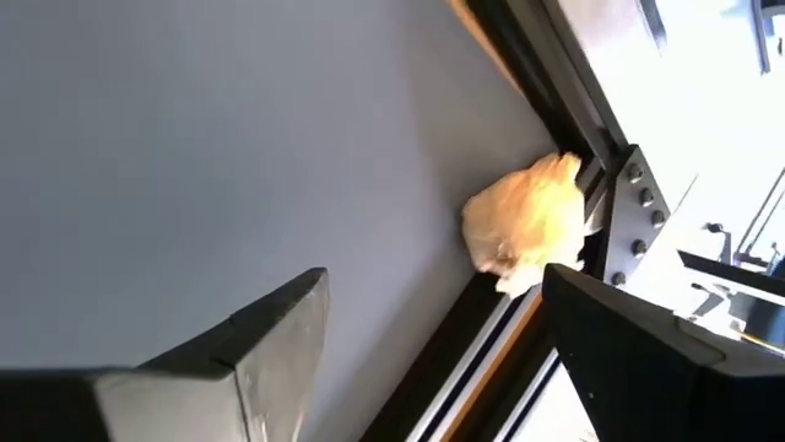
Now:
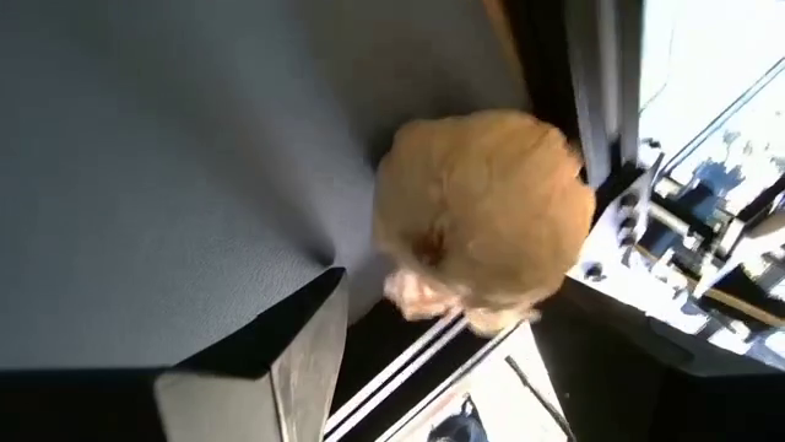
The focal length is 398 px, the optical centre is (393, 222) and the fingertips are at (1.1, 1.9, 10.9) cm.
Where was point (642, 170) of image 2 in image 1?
[633, 145]
